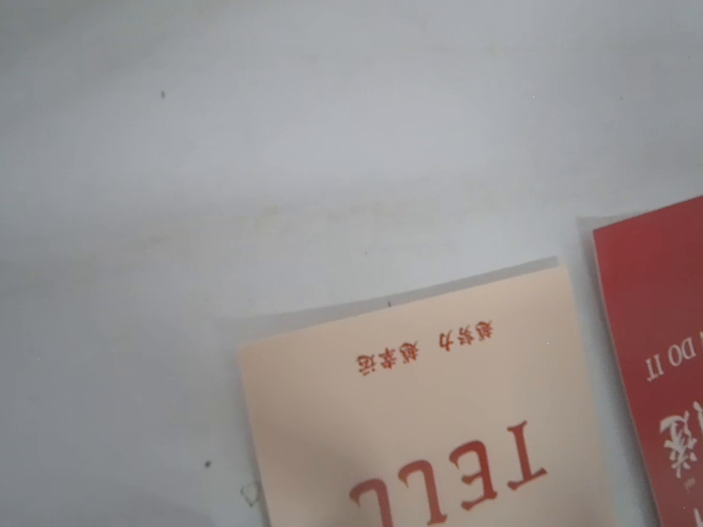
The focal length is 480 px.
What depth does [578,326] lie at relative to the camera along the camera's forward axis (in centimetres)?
13.7

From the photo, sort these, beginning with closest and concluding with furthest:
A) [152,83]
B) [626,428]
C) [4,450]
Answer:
[4,450] < [152,83] < [626,428]

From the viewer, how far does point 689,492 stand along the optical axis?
141 mm

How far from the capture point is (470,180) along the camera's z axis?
0.131 m

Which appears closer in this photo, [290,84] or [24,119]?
[24,119]

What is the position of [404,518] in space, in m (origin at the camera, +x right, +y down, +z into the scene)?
(0.012, 0.056, 0.108)

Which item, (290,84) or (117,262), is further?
(290,84)

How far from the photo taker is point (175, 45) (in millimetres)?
109

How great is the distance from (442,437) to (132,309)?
2.97 inches

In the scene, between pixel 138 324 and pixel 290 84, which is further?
pixel 290 84

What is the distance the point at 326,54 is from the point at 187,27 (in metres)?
0.032

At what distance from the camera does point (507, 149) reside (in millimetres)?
137

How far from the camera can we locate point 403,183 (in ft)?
0.404

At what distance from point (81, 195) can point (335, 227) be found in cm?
5.3

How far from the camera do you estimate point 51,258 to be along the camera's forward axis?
3.63 inches

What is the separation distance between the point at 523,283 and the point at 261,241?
7.1 cm

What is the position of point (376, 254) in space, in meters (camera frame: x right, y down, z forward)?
(0.006, -0.002, 0.117)

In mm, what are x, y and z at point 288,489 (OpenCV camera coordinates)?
(-14, 46, 100)

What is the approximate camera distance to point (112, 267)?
0.096m

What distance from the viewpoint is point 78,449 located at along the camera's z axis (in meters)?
0.088

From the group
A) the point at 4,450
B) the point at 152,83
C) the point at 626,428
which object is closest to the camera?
the point at 4,450
